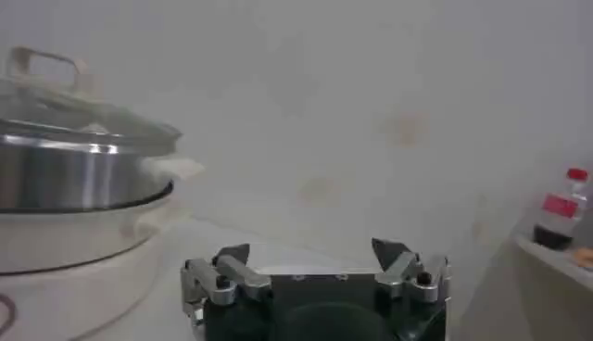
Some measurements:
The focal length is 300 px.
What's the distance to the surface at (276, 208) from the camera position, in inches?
27.5 inches
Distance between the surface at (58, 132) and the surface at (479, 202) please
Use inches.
28.8 inches
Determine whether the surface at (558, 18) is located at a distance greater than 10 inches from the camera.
Yes
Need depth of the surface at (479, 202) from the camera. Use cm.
66.0 centimetres
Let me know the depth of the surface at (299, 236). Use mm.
703 millimetres
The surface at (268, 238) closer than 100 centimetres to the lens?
Yes
